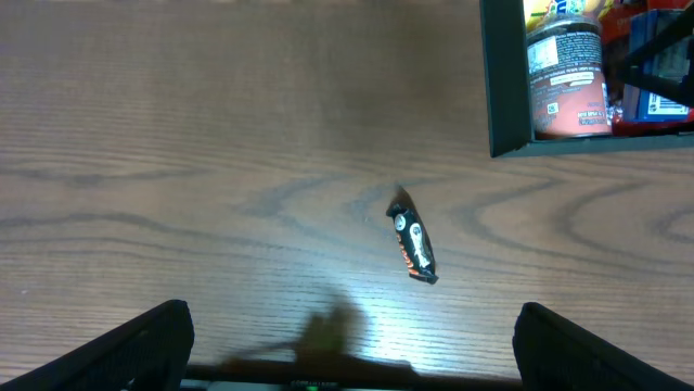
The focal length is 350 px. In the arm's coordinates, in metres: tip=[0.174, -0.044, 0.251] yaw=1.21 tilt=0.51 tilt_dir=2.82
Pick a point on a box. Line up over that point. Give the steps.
Box: at (514, 141)
Going straight down, the gripper lands at: (352, 242)
Offset right in the image ≈ 0.136 m
Offset up in the image ≈ 0.092 m
Image right, in the arm's axes = (cos(yaw), sin(yaw)) = (cos(1.21), sin(1.21)) = (0.353, 0.936)
Image up, in the arm's axes = (-sin(yaw), cos(yaw)) = (-0.936, 0.353)
Move = offset right × image right + offset up × image up = 0.136 × (0.353, 0.936) + 0.092 × (-0.936, 0.353) = (-0.038, 0.160) m
New position = tip + move = (0.174, -0.044) + (-0.038, 0.160) = (0.136, 0.116) m
Distance to move = √((-0.038)² + 0.160²) = 0.164 m
Lined up before moving (within 0.02 m)? 0.164 ≥ 0.02, so no
